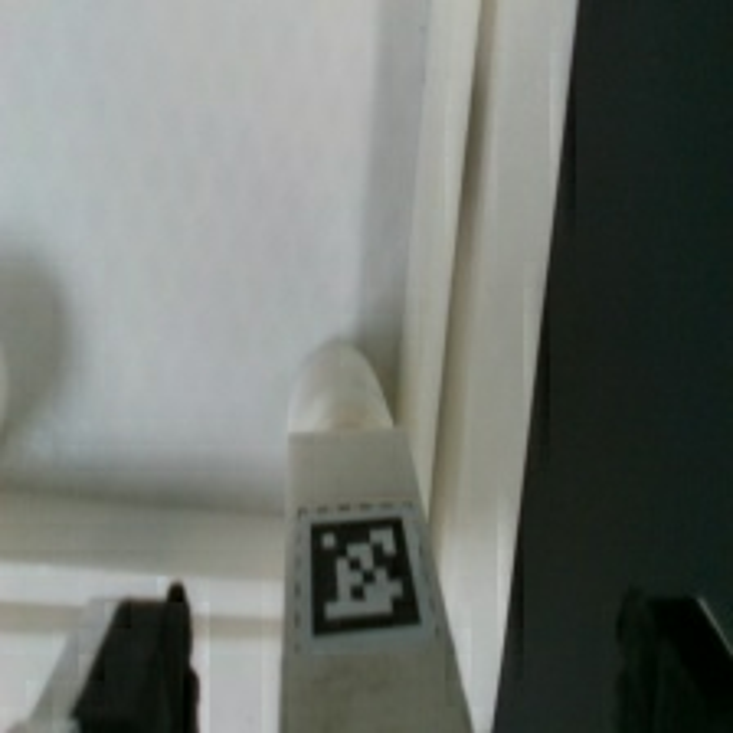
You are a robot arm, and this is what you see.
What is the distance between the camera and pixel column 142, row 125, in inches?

It's 6 in away.

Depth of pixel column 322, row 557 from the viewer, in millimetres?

107 mm, roughly.

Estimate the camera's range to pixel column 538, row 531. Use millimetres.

Maybe 193 mm.

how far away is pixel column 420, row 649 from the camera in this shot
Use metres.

0.09 m from the camera.

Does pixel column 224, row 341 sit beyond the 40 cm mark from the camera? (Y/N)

N

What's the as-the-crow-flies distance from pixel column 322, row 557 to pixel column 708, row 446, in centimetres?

The distance is about 17 cm.

